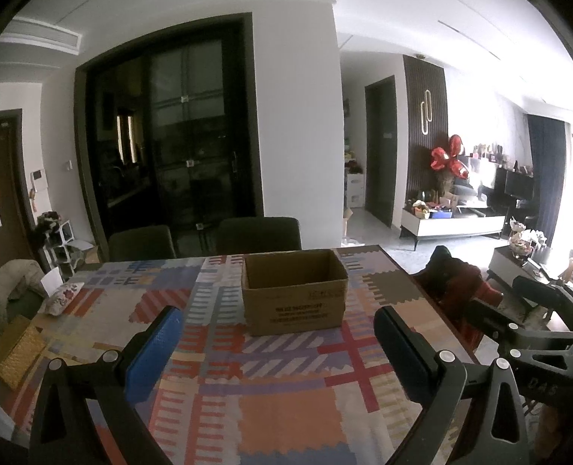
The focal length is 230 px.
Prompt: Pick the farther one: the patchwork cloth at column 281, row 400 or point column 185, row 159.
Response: point column 185, row 159

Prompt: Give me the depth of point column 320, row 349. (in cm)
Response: 47.3 centimeters

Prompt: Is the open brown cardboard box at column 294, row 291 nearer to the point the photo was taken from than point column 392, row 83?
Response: yes

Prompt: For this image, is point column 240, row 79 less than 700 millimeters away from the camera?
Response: no

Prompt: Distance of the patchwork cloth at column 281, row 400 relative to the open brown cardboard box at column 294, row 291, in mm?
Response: 228 millimeters

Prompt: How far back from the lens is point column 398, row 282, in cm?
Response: 68.5 centimeters

